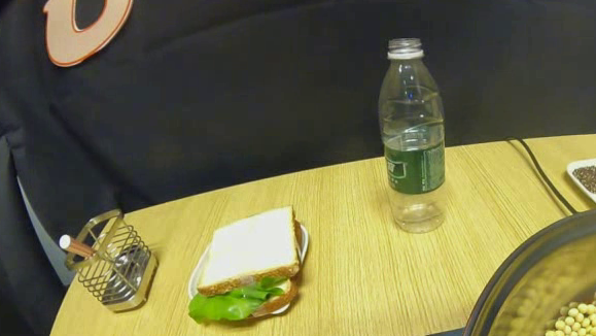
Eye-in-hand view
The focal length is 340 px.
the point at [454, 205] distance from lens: 30 centimeters
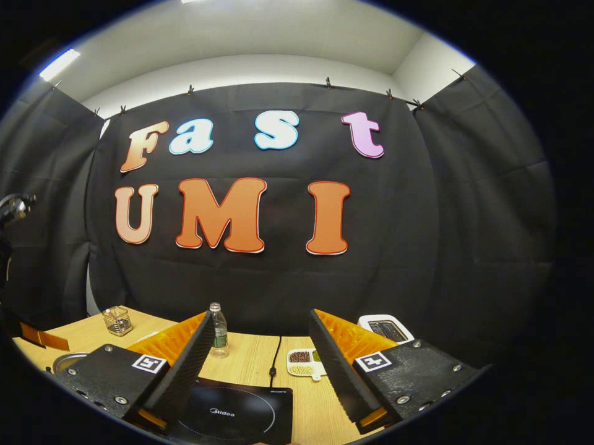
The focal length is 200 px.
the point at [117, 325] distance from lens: 39 centimeters
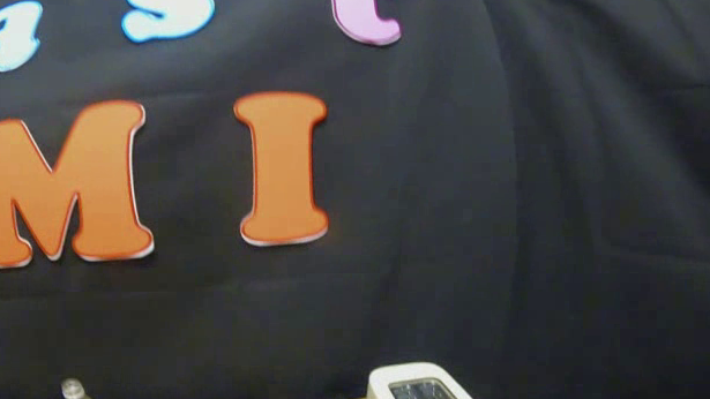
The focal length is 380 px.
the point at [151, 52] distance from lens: 59 centimeters
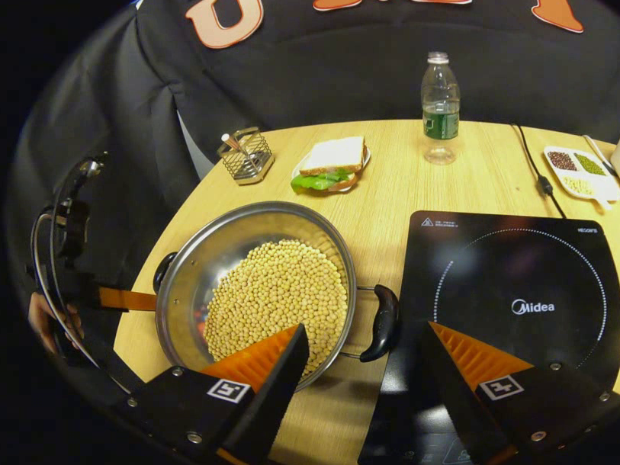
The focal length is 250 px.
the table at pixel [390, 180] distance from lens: 41 centimeters
